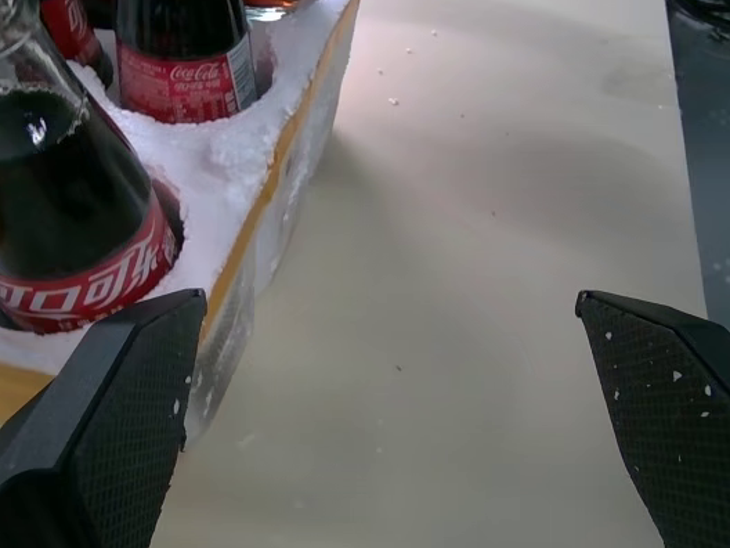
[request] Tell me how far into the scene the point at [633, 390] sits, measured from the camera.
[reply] The range from the camera to the point at [633, 390] is 87 millimetres.
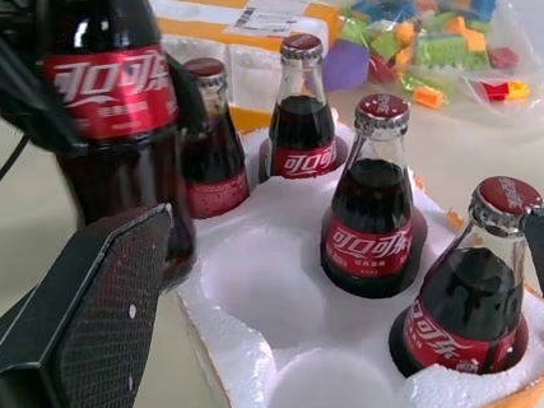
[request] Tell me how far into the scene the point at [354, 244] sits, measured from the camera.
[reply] The range from the camera to the point at [354, 244] is 289 millimetres.
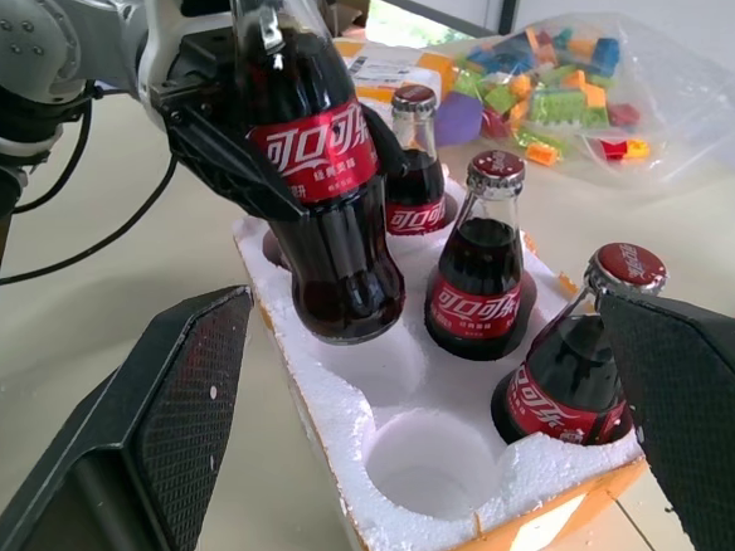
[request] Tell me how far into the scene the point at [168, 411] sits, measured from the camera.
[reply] The range from the camera to the point at [168, 411] is 63 millimetres.
